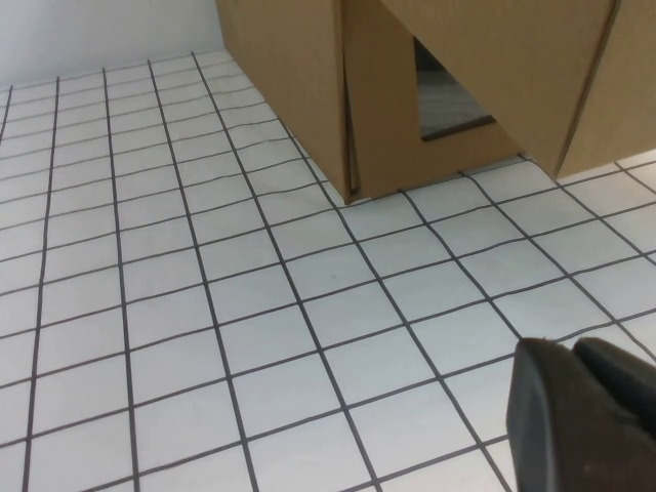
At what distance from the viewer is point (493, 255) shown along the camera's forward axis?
380 mm

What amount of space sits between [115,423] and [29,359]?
0.081 metres

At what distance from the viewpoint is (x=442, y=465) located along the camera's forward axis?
270mm

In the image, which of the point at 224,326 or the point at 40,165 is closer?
the point at 224,326

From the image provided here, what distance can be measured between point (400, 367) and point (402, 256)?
0.092m

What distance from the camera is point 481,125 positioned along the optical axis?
43.5 cm

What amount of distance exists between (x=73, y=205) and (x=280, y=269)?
198mm

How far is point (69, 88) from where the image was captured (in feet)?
2.282

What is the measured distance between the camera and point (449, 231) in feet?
1.330

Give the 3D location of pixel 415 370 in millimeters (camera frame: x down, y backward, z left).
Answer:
(60, -314, -43)

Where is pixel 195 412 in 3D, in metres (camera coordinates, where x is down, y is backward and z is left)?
(0.079, -0.309, 0.066)

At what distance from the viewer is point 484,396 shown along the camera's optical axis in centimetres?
29.7

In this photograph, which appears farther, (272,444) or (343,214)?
(343,214)

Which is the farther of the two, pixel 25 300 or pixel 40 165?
pixel 40 165

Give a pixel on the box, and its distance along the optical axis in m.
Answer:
[309,92], 0.447 m

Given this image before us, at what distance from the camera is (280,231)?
1.402 ft

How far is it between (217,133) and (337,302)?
266mm

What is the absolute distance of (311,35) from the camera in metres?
0.401
